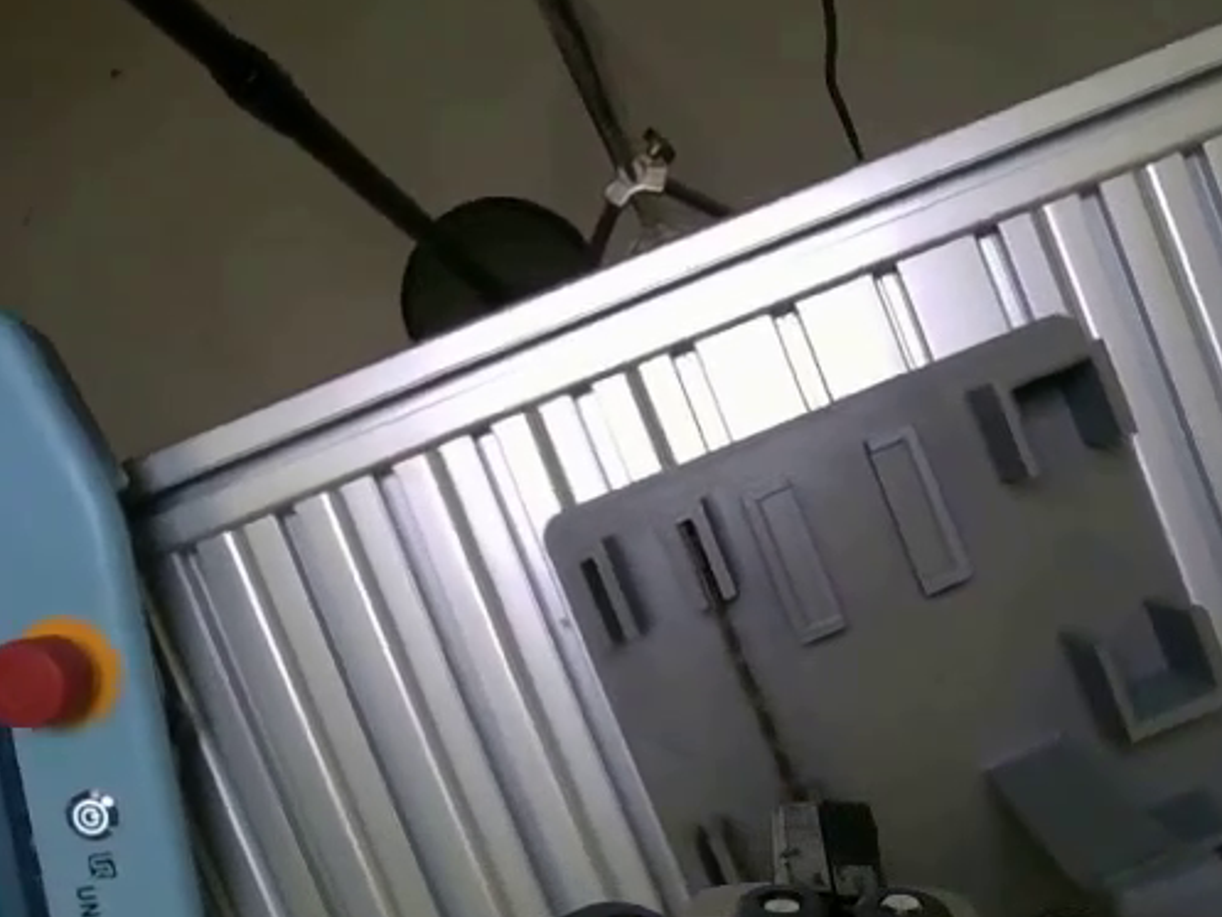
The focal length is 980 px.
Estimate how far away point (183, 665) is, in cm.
36.2
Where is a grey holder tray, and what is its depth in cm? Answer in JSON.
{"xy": [933, 556], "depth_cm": 34.2}
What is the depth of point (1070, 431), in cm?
34.8
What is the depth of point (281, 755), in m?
0.364
